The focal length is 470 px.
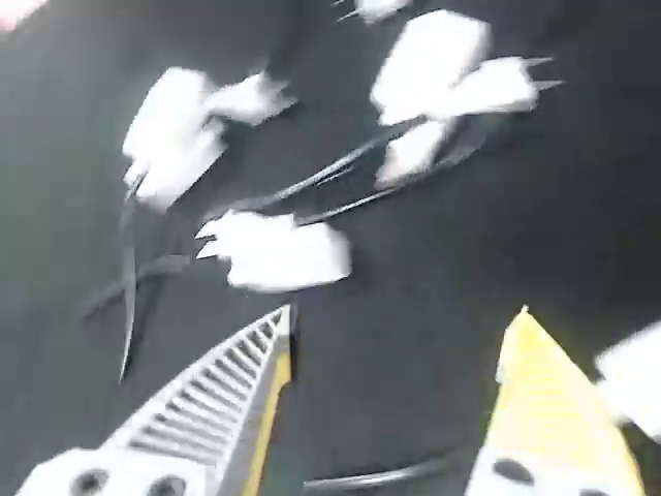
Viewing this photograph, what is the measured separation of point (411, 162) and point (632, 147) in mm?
103

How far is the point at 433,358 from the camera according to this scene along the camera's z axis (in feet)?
0.75

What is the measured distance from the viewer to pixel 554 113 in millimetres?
232

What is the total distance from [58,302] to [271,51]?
25.8 cm

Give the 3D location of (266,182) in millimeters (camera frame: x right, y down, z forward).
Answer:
(-41, -42, 307)

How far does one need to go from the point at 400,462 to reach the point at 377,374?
42 millimetres

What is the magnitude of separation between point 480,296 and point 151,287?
0.23 m

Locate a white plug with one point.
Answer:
(280, 253)

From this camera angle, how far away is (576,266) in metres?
0.21

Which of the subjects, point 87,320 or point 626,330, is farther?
point 87,320

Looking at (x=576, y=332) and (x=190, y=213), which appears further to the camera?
(x=190, y=213)

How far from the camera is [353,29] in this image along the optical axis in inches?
12.31

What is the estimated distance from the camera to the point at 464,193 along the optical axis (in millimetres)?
243

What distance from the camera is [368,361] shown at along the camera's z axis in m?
0.24

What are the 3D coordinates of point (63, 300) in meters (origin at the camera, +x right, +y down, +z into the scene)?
(-0.211, 0.043, 0.373)

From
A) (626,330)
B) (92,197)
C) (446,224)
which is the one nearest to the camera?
(626,330)

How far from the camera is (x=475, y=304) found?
226mm

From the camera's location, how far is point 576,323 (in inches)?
8.04
